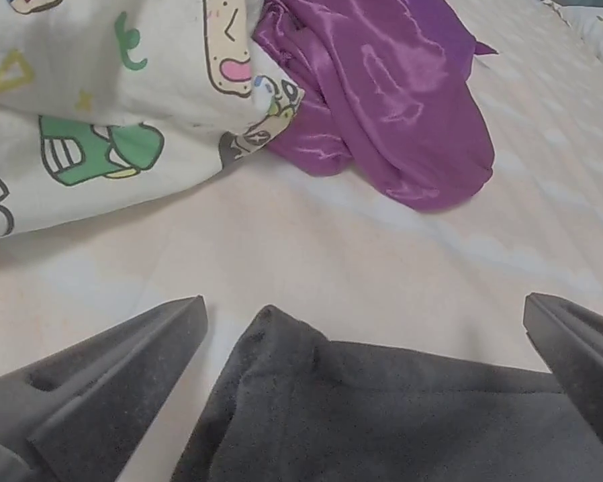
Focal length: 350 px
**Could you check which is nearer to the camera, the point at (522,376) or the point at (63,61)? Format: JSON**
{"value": "point at (63,61)"}

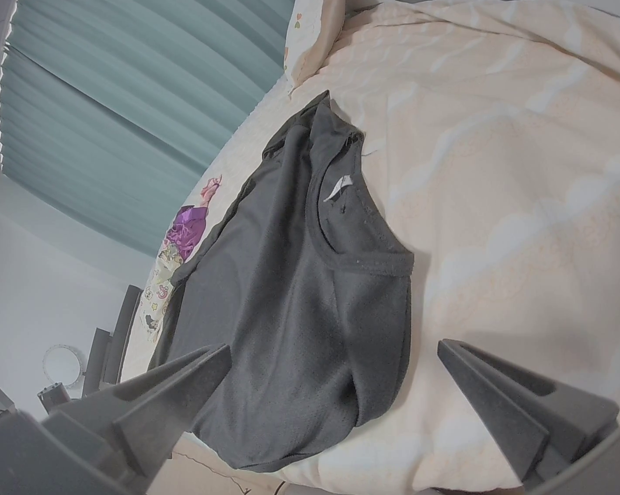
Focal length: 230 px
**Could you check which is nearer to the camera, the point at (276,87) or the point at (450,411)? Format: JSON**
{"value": "point at (450,411)"}

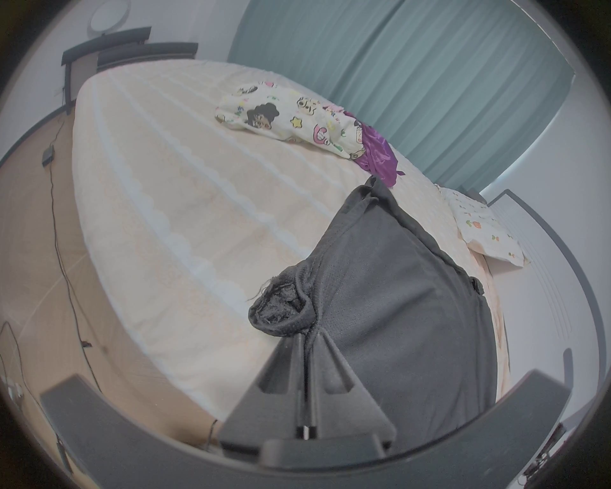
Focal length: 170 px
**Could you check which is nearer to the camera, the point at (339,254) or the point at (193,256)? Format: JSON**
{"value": "point at (193,256)"}

